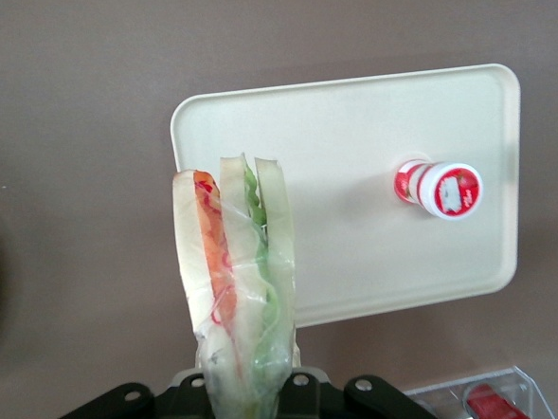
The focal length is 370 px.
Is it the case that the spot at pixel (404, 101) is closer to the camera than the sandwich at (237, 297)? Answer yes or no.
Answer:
no
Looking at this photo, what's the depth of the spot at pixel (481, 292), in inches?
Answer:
17.9in, roughly.
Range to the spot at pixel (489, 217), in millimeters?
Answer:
437mm from the camera.
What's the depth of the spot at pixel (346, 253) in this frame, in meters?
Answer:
Estimated at 0.420m.
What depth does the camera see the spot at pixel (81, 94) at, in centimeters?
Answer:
Its depth is about 35.6cm.
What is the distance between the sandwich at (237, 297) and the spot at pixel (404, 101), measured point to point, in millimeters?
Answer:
Just about 331mm.
